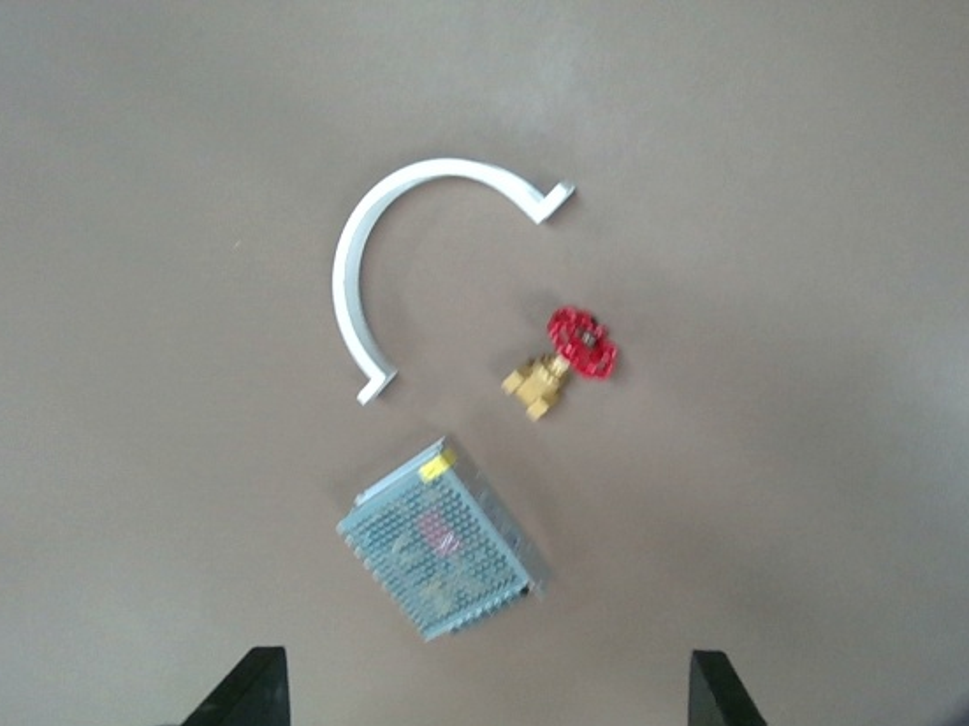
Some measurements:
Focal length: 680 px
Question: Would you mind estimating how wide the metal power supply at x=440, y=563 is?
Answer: roughly 108 mm

